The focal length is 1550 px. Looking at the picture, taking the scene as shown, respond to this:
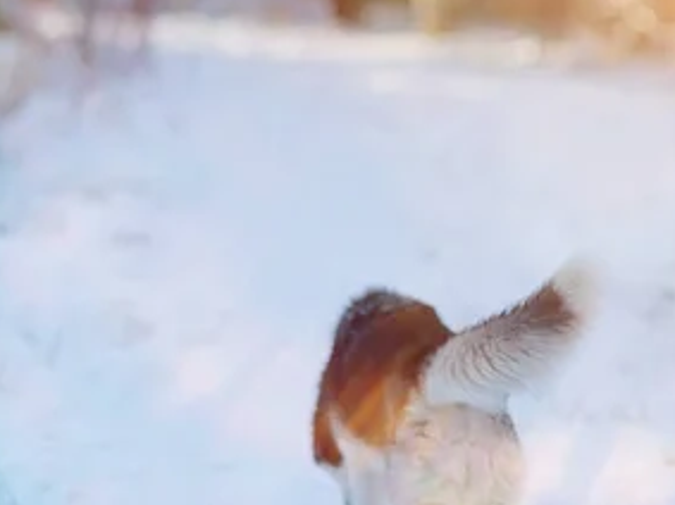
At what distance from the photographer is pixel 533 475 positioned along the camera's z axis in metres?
7.22

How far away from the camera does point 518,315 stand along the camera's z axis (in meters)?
4.85

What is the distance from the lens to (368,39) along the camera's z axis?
24.7 meters

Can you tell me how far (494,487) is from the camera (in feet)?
17.1

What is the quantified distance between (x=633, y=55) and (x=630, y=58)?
12 centimetres

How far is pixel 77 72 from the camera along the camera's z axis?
15.9m

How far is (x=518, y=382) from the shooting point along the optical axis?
4940 mm

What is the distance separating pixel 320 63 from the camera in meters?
19.9

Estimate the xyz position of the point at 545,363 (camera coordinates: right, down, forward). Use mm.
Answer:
(653, 350, 4889)

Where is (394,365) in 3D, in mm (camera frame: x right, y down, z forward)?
(216, 428, 5848)

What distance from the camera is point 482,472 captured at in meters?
5.19

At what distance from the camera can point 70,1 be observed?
61.3 ft

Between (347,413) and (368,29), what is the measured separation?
21312mm

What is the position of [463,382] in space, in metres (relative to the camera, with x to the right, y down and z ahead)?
(0.41, 0.42, 5.01)
